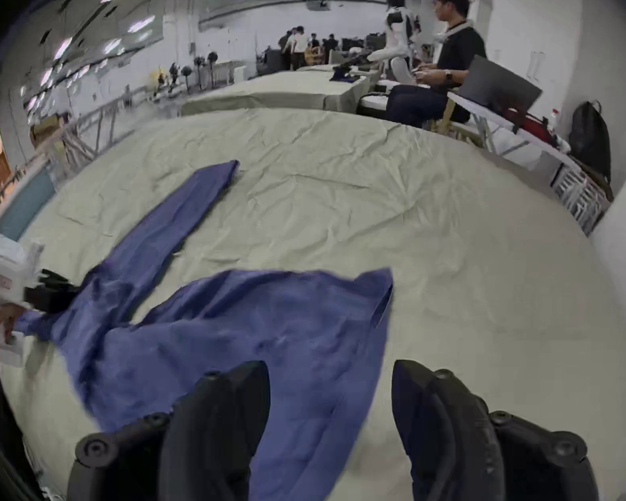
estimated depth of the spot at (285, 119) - 66.7 centimeters
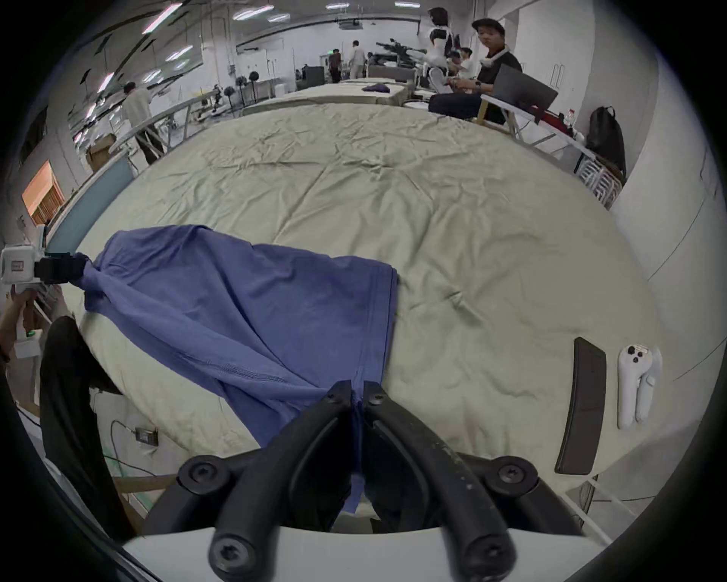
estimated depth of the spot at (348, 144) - 40.6 centimeters
